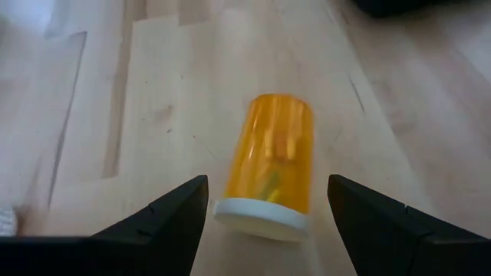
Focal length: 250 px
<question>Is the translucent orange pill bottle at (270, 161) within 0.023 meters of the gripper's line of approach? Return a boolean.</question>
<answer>true</answer>
